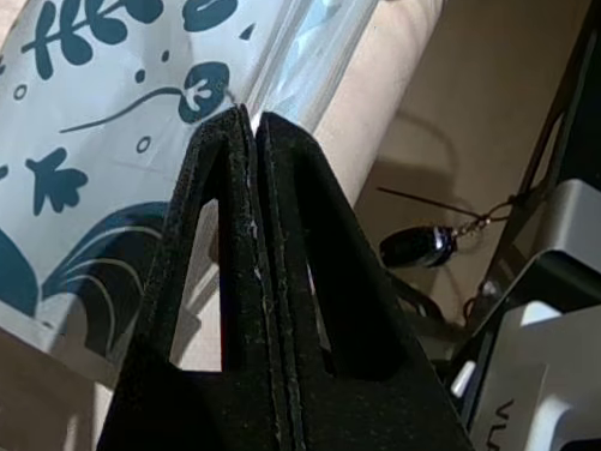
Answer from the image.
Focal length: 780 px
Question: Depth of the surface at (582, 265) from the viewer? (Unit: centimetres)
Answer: The depth is 48.1 centimetres.

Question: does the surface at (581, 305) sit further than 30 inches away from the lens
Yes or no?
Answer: No.

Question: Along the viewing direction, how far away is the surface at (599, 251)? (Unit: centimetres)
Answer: Approximately 48.5 centimetres.

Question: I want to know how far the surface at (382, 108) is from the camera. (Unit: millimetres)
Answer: 339 millimetres or so.

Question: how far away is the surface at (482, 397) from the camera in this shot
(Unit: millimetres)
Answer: The surface at (482, 397) sits about 448 millimetres away.

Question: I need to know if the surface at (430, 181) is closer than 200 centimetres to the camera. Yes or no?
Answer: Yes.

